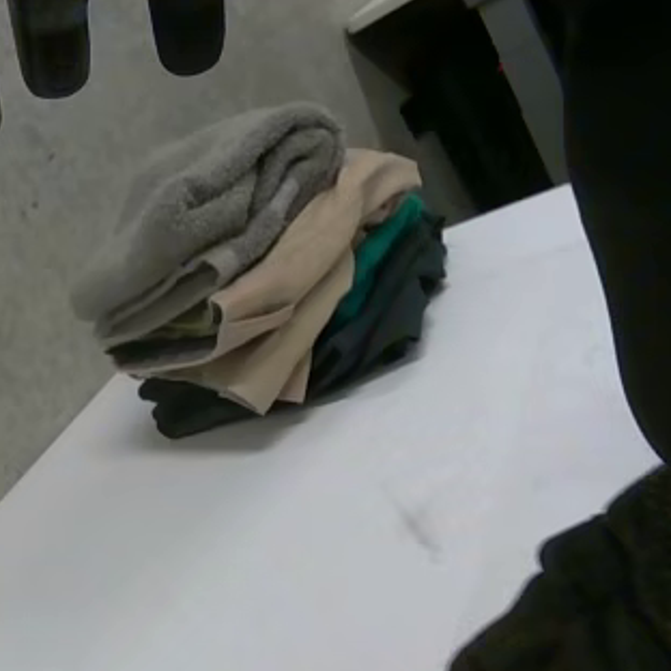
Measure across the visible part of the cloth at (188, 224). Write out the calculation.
Actual span ≈ 22.6 cm
Edge pixels: (91, 322), (309, 104)
Span in pixels = sqrt((309 - 91)^2 + (322 - 104)^2) = 308 px
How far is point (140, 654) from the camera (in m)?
0.46
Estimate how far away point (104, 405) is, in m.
0.91
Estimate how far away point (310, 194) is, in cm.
59.1
